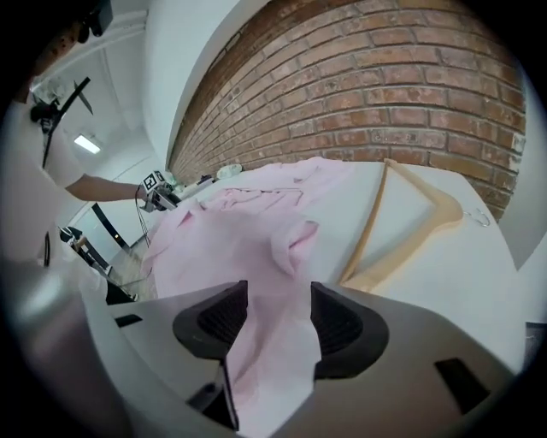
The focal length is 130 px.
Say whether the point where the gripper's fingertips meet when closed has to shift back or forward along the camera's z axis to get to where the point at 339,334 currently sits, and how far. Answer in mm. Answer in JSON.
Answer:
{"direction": "back", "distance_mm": 51}

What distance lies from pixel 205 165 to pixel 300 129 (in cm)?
116.2

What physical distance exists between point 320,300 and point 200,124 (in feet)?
4.227

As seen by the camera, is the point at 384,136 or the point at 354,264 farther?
the point at 384,136

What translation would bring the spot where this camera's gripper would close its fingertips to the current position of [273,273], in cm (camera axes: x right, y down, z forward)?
(0.3, 0.8, 3.9)

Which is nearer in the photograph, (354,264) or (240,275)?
(354,264)

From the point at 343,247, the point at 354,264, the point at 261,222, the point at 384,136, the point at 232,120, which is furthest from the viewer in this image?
the point at 232,120

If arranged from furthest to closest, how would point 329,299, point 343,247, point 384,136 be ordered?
point 384,136
point 343,247
point 329,299

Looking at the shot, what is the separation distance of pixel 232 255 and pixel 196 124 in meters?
1.276

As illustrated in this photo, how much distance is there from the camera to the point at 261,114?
48.4 cm

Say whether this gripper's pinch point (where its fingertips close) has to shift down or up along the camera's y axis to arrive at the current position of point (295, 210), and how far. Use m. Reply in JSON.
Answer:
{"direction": "up", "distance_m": 0.073}

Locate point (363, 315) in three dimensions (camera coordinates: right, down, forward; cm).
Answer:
(4.2, 4.6, 4.8)

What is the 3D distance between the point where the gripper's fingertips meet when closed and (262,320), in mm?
44

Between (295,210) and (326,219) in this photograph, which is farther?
(295,210)

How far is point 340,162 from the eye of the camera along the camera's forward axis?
14.27 inches

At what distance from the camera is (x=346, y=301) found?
0.062 m

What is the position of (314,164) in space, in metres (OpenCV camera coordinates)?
(0.121, -0.183, 0.392)

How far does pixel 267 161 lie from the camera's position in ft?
2.135

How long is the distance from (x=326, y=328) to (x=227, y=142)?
97.4cm

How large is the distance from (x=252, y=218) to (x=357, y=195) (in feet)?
0.656

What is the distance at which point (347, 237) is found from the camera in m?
0.155

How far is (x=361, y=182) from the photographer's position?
24.8cm

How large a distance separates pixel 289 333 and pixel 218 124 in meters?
1.031

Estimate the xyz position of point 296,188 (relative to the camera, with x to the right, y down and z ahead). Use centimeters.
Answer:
(4.0, -6.8, 26.5)

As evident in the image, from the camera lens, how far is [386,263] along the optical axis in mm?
104

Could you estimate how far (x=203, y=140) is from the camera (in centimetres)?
93.3

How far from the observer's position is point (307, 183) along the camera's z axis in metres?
0.287
